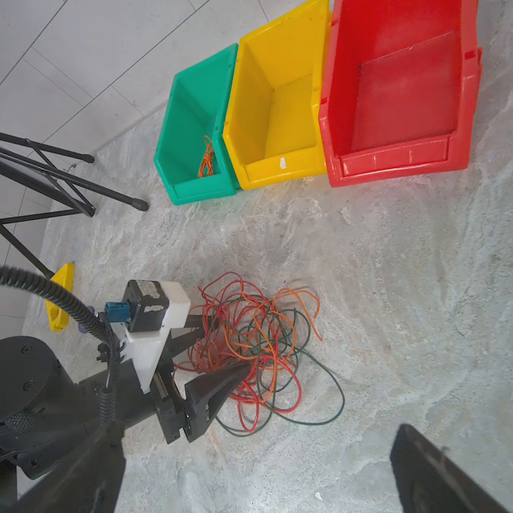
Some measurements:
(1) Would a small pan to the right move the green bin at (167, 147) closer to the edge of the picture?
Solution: yes
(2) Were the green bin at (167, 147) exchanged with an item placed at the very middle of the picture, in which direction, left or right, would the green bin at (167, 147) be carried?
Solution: right
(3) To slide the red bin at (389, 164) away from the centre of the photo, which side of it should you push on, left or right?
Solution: left
